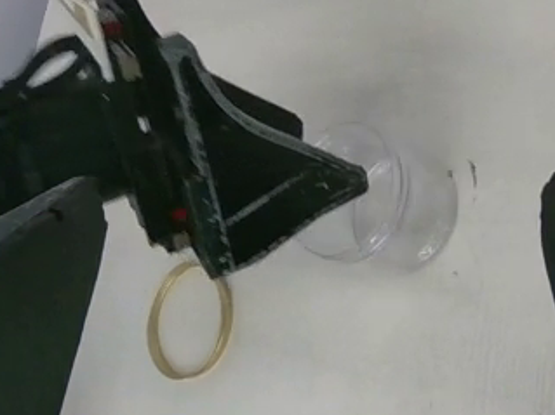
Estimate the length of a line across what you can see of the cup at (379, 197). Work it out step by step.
Real size ≈ 6.9 cm
Edges: (371, 258), (388, 136)
Size in pixels = √((388 − 371)² + (258 − 136)²) = 123 px
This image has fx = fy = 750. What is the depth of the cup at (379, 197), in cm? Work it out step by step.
Depth = focal length × real size / size in pixels = 750 × 6.9 / 123 = 42.1 cm
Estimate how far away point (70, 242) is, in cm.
12.9
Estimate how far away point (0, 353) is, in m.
0.102
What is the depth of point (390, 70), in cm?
51.8
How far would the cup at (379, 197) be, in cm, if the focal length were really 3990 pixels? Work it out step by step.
Depth = focal length × real size / size in pixels = 3990 × 6.9 / 123 = 223.8 cm
